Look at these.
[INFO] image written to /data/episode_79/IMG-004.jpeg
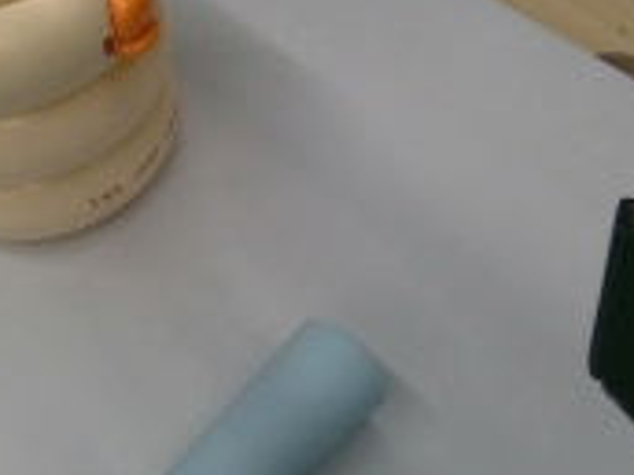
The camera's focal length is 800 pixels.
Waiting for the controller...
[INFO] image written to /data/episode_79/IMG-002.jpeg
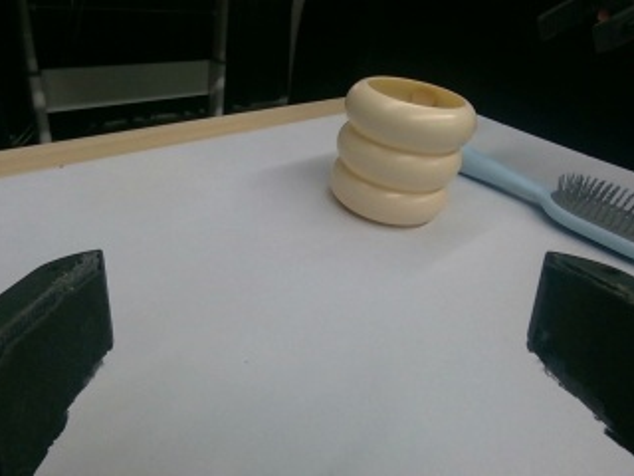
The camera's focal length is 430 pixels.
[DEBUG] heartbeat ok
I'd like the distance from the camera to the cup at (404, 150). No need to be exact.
That's 322 millimetres.
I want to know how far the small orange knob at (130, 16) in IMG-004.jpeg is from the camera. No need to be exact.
That's 204 millimetres.
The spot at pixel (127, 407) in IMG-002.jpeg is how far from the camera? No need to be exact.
189 millimetres, roughly.
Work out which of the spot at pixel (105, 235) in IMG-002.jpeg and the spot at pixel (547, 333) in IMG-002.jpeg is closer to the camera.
The closer one is the spot at pixel (547, 333) in IMG-002.jpeg.
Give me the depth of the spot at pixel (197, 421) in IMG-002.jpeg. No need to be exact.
Roughly 191 millimetres from the viewpoint.
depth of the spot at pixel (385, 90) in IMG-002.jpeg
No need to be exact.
It's about 370 millimetres away.
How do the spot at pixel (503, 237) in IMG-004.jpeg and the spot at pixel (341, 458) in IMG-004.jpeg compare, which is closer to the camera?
I'd say the spot at pixel (341, 458) in IMG-004.jpeg.
